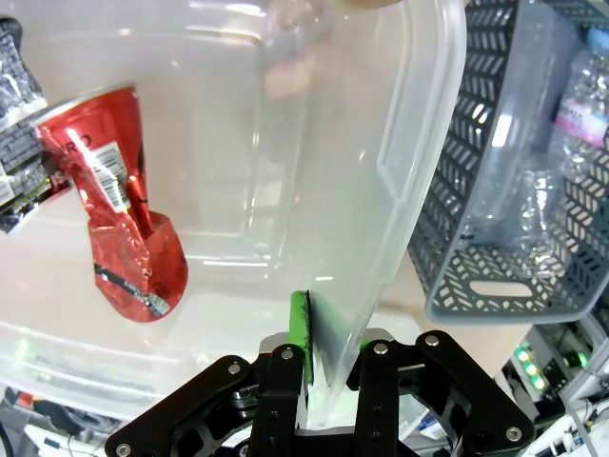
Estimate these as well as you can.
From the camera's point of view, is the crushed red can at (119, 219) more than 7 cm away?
Yes

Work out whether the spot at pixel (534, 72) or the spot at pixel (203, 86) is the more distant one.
The spot at pixel (534, 72)

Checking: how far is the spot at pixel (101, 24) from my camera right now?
15.3 cm

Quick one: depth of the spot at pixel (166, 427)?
7.6 cm

